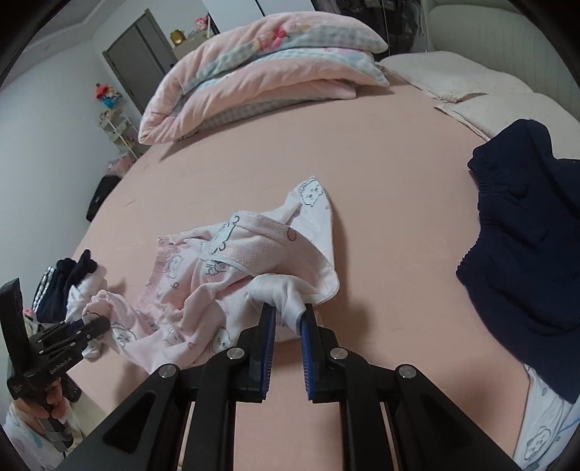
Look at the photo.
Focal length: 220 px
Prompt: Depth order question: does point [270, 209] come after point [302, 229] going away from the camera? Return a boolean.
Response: True

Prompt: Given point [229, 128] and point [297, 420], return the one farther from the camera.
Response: point [229, 128]

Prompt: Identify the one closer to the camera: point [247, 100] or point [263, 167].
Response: point [263, 167]

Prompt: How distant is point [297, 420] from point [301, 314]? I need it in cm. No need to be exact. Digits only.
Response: 12

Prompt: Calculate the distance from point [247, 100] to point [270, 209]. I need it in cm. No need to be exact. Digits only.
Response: 51

